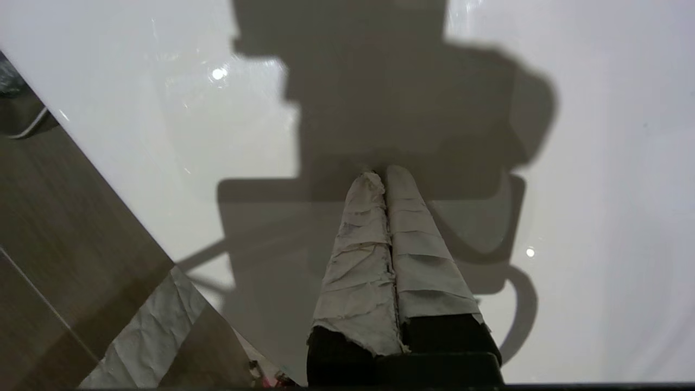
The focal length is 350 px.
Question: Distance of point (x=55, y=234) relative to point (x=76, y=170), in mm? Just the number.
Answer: 105

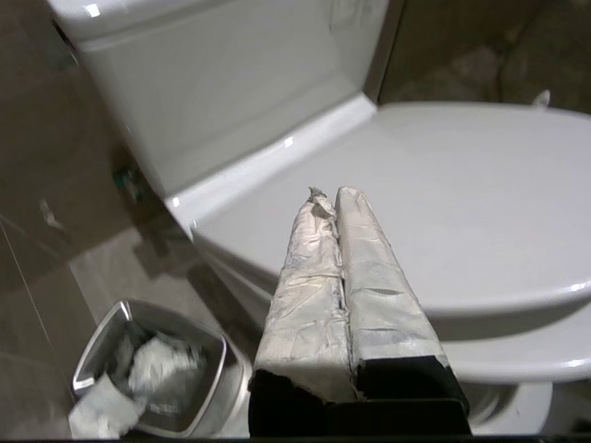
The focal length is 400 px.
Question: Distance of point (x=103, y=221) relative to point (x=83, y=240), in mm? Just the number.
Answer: 69

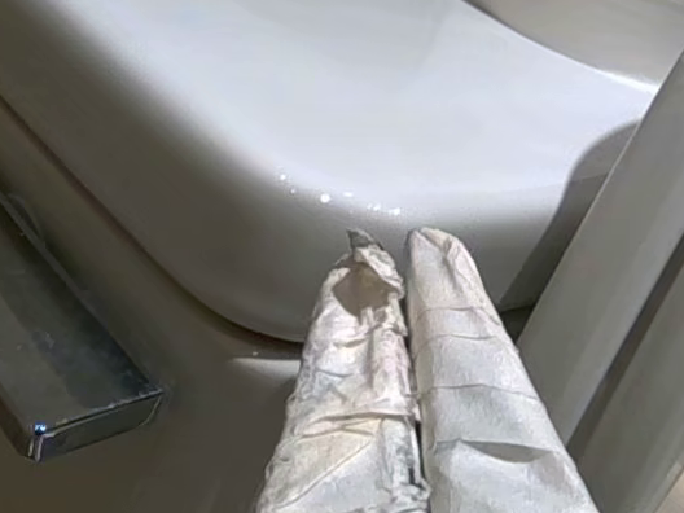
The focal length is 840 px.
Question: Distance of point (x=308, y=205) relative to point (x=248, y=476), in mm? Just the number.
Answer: 48

